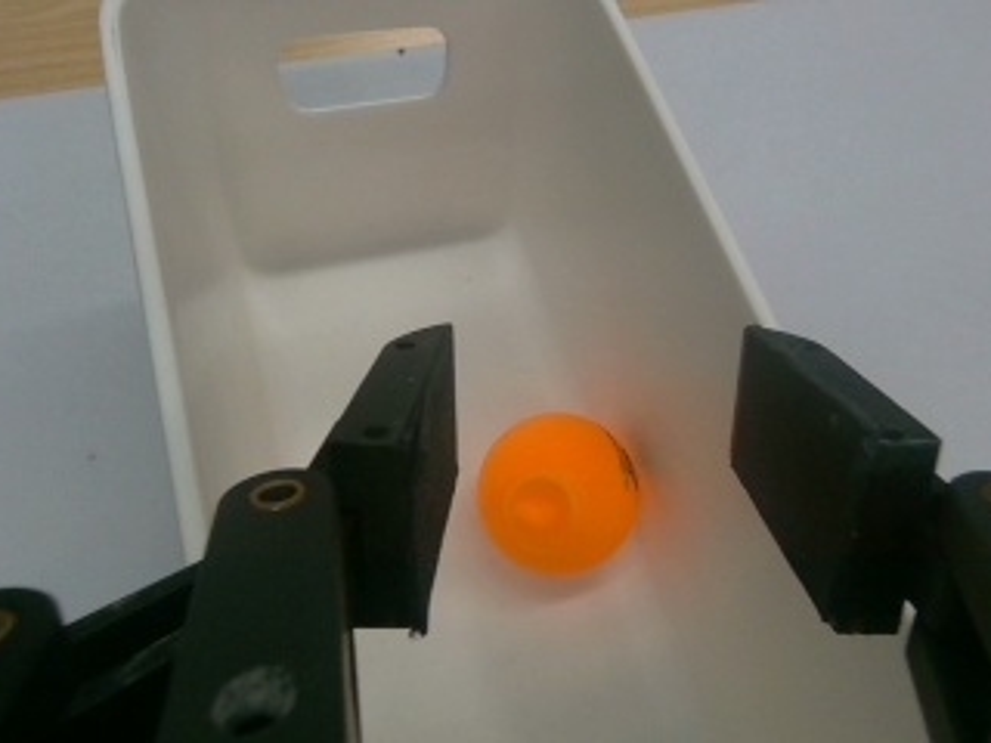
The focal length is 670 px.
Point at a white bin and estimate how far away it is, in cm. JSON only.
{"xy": [490, 208], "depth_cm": 21.6}
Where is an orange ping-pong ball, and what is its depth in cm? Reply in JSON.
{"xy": [558, 490], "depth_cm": 16.4}
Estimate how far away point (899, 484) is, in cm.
7.3
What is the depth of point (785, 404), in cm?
9.0
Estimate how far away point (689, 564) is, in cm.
16.2
